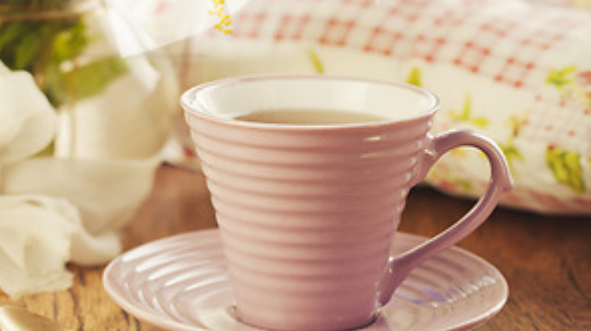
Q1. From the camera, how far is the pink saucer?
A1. 67.6 cm

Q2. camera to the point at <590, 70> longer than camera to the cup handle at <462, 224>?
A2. yes

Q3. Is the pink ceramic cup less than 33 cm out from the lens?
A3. no

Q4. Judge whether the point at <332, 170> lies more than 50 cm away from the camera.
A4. yes

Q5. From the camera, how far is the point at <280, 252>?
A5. 67.7 cm

